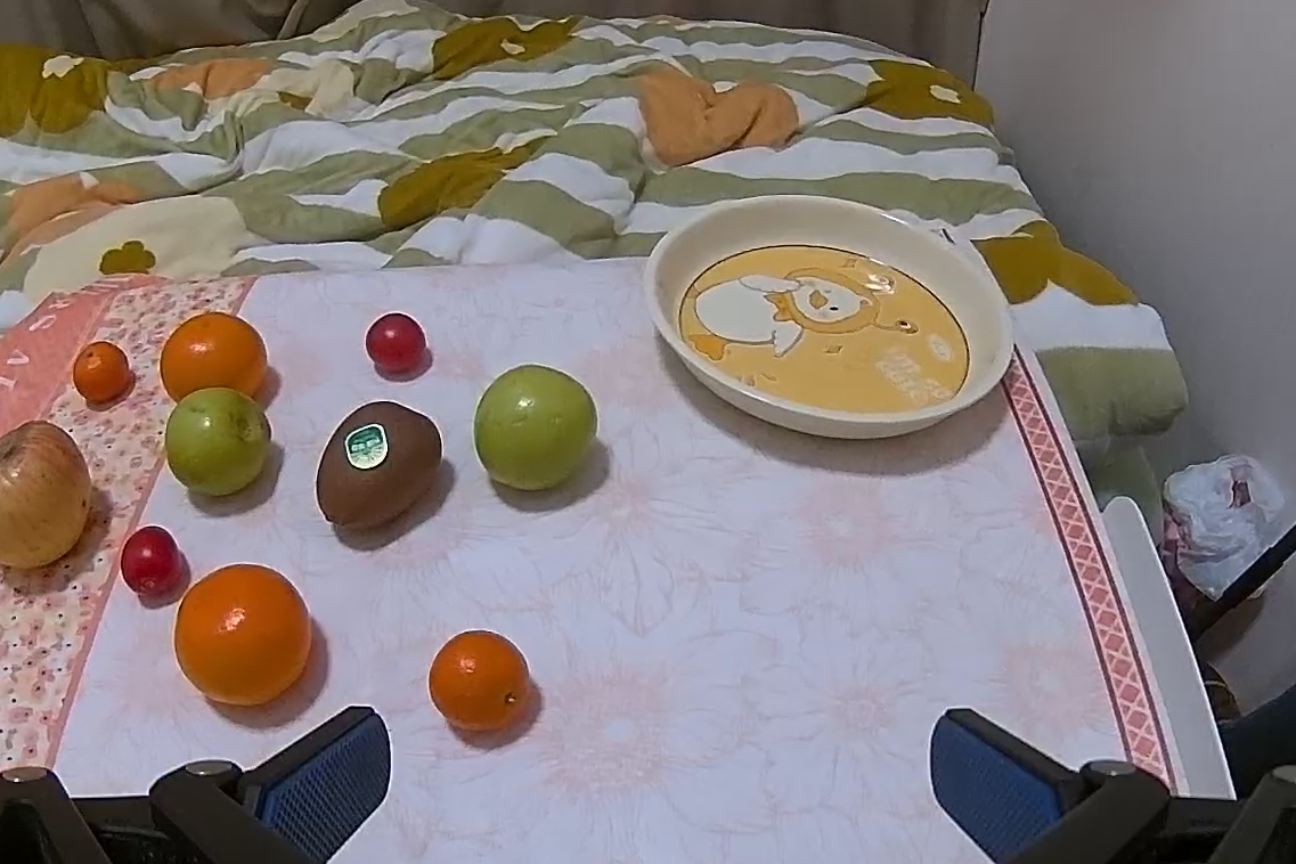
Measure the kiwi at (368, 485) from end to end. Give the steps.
Real size ≈ 6.0 cm
Opposite edges: (346, 529), (407, 408)
Apparent size = √((407 − 346)² + (529 − 408)²) = 136 px
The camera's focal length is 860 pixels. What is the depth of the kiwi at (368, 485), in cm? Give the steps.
Distance from the camera = focal length × real size / apparent size = 860 × 6.0 / 136 = 37.9 cm
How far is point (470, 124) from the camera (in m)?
0.979
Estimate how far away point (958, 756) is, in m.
0.122
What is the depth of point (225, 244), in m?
0.821
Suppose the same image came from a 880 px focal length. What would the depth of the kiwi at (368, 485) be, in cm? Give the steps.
Distance from the camera = focal length × real size / apparent size = 880 × 6.0 / 136 = 38.8 cm
